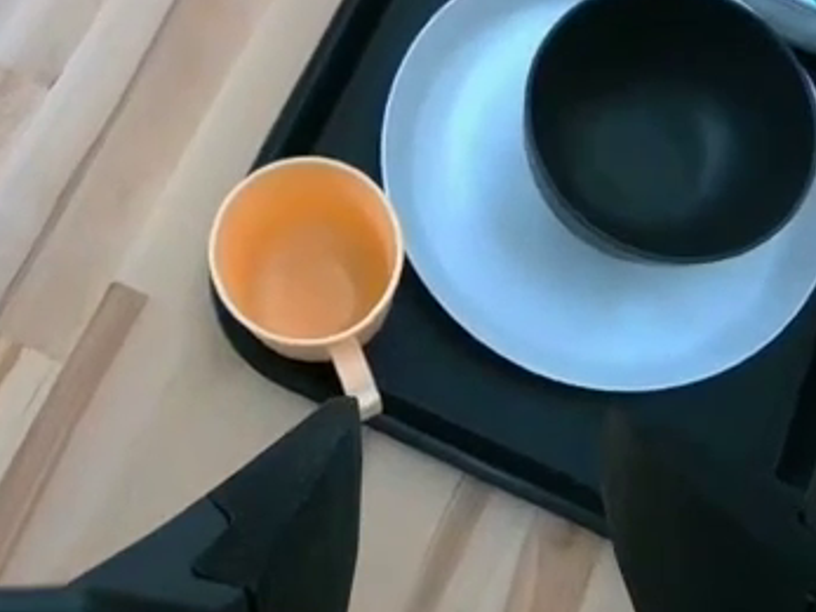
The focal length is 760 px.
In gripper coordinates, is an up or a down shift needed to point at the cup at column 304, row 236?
Down
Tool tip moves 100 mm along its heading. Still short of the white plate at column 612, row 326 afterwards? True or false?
True
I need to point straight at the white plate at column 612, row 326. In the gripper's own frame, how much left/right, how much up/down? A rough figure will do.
102 mm to the right, then 107 mm down
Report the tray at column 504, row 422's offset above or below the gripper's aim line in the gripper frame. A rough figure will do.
152 mm down
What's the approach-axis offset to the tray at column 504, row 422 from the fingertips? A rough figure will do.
~275 mm
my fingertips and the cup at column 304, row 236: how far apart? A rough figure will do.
~303 mm
